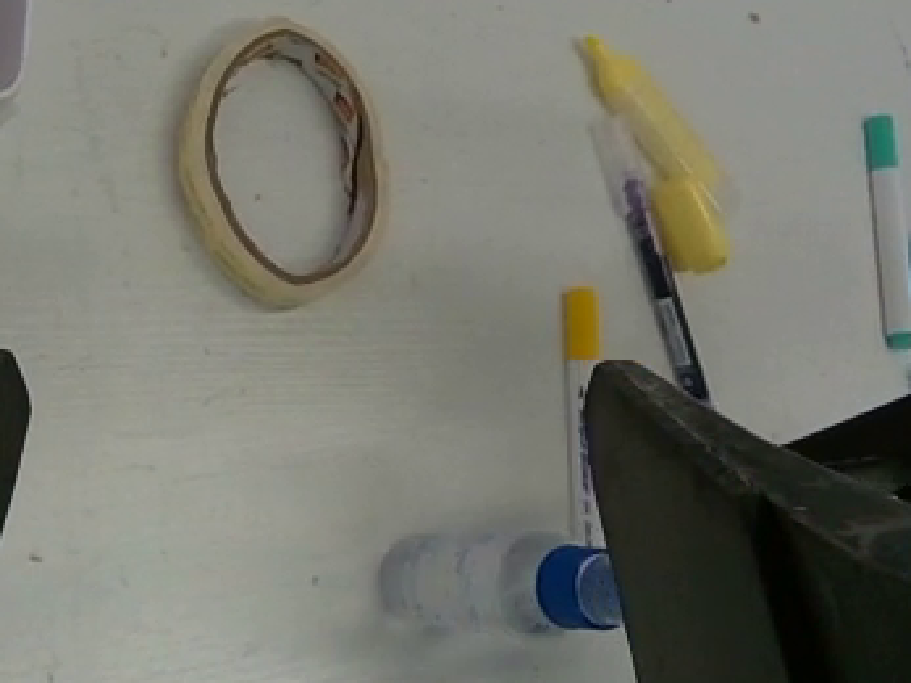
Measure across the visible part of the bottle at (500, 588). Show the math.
Real span ≈ 2.8 cm
Edge pixels: (498, 533), (502, 630)
Apparent span = √((502 − 498)² + (630 − 533)²) = 97 px
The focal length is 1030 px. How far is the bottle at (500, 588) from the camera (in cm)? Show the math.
Distance from the camera = focal length × real span ÷ apparent span = 1030 × 2.8 ÷ 97 = 29.7 cm
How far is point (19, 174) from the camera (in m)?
0.347
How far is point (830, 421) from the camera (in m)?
0.475
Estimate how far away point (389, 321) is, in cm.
39.1
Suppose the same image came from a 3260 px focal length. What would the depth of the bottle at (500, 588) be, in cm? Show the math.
Distance from the camera = focal length × real span ÷ apparent span = 3260 × 2.8 ÷ 97 = 94.1 cm
